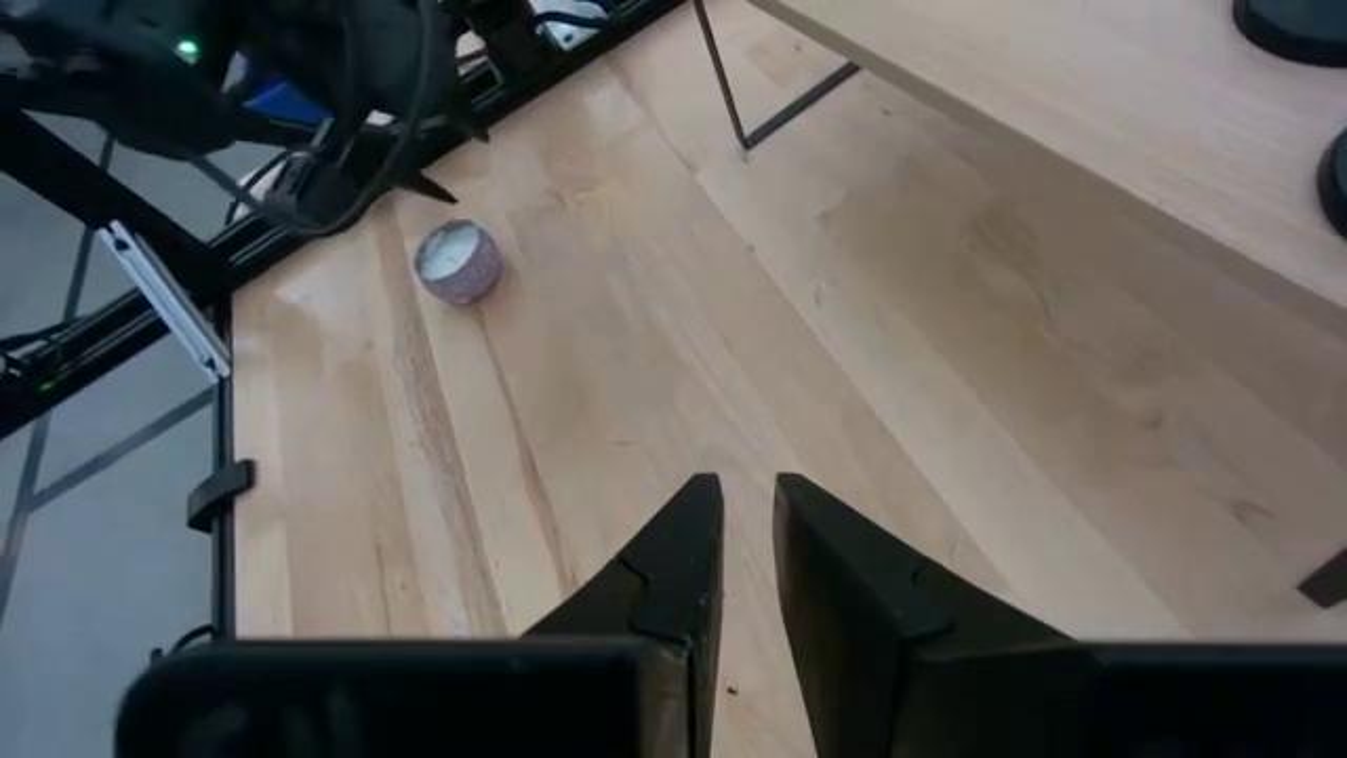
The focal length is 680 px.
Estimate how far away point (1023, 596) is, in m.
0.297
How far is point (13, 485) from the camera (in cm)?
210.3
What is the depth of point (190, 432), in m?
0.598
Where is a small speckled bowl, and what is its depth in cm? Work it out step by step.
Position in the image: (459, 264)
Opposite edges: (430, 291), (486, 235)
Size in pixels = √((486 - 430)² + (291 - 235)²) = 79 px
True size ≈ 5.9 cm
Depth = focal length · true size / size in pixels = 680 · 5.9 / 79 = 50.8 cm
